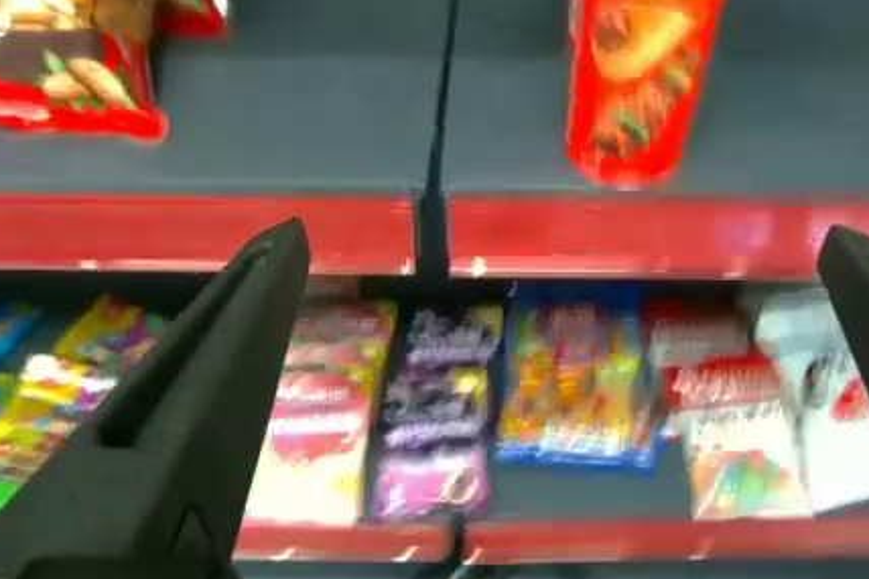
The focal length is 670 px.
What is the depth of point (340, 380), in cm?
70.5
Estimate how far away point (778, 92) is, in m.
0.423
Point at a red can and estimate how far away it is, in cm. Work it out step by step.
Location: (648, 31)
Opposite edges: (571, 34), (713, 45)
Apparent size = sqrt((713 - 571)^2 + (45 - 34)^2) = 142 px
Real size ≈ 6.6 cm
Distance = focal length * real size / apparent size = 670 * 6.6 / 142 = 31.1 cm
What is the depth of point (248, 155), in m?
0.367
